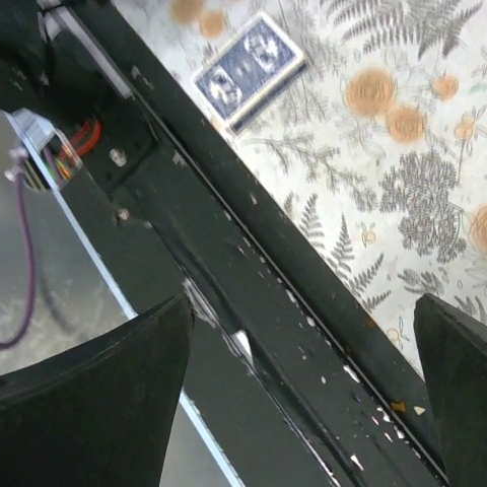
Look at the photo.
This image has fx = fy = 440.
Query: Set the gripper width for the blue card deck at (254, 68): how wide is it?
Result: 8.7 centimetres, roughly.
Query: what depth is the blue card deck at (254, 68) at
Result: Around 36.4 centimetres.
